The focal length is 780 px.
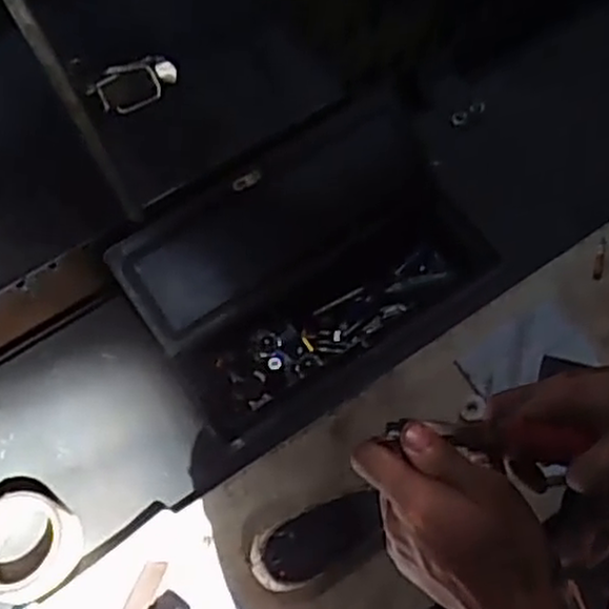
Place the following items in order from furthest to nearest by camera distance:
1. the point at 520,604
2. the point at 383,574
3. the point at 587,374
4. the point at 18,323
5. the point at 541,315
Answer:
the point at 18,323 → the point at 541,315 → the point at 383,574 → the point at 587,374 → the point at 520,604

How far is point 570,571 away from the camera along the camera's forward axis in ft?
1.616

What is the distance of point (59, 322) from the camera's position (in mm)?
897

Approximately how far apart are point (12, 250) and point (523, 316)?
0.602 meters

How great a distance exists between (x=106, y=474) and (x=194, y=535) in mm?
118

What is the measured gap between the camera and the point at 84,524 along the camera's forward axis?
77.5cm

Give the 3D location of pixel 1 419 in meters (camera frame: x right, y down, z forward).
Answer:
(-0.313, 0.119, 0.827)

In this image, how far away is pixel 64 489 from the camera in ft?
2.587

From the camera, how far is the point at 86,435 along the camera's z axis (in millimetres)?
811

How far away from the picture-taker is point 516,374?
2.513 feet

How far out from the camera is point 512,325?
779mm

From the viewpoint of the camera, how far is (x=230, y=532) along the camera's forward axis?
28.81 inches

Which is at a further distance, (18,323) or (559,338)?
(18,323)

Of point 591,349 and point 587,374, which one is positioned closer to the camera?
point 587,374

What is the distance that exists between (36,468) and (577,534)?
1.778 ft

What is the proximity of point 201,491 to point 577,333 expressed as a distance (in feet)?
1.332

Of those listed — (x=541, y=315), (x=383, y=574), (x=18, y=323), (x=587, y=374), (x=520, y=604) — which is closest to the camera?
(x=520, y=604)

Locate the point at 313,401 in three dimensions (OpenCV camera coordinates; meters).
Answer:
(0.010, 0.099, 0.800)

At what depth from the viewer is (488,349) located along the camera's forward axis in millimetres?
780

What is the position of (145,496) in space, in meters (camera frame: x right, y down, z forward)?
(-0.157, 0.191, 0.781)

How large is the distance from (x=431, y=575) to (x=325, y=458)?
0.318 m

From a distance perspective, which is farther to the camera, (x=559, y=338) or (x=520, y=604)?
(x=559, y=338)
